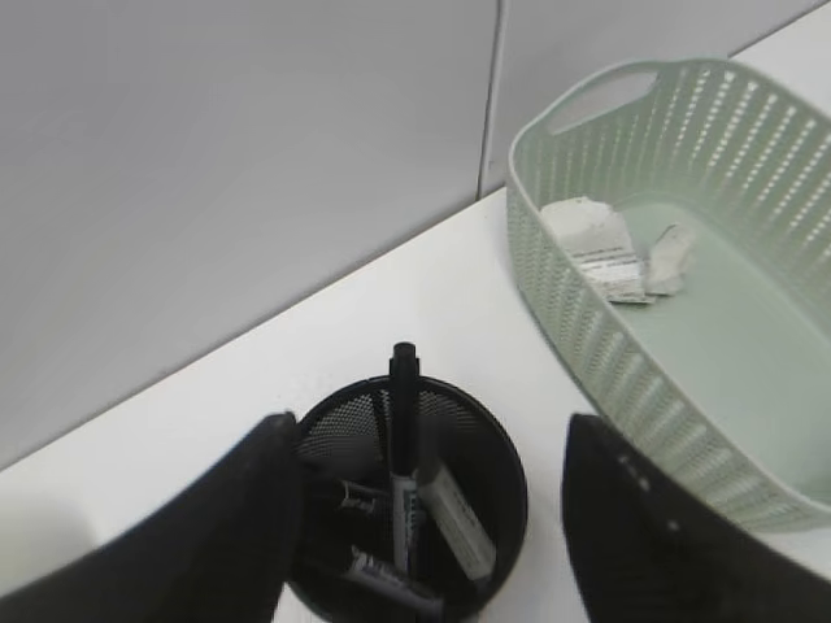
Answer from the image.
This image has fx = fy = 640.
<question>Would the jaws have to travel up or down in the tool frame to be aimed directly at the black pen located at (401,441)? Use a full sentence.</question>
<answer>In gripper coordinates, pointing straight at the black pen located at (401,441) requires the gripper to move down.</answer>
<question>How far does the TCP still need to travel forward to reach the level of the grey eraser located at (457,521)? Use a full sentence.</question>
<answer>Looking down the gripper's axis, the fingertips are behind the grey eraser located at (457,521) by 6.3 cm.</answer>
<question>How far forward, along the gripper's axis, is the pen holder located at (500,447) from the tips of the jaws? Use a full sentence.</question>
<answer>The approach depth from the fingertips to the pen holder located at (500,447) is about 7.8 cm.</answer>
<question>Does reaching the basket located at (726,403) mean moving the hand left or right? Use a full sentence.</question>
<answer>To reach the basket located at (726,403), the hand has to go right.</answer>
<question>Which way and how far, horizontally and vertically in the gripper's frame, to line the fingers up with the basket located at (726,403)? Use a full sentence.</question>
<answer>To center the basket located at (726,403) on the tool axis, the gripper moves 15.0 cm to the right and 9.2 cm down.</answer>
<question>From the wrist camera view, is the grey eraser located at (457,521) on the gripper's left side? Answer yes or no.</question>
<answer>No.</answer>
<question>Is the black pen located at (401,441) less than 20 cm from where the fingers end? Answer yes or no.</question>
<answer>Yes.</answer>
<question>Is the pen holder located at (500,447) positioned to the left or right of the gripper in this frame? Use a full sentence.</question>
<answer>Compared with the jaws, the pen holder located at (500,447) is off to the right.</answer>
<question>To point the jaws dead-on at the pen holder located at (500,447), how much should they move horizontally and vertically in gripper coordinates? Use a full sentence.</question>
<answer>To line the gripper up with the pen holder located at (500,447) in its own frame, it should move 2.5 cm to the right and 4.8 cm down.</answer>
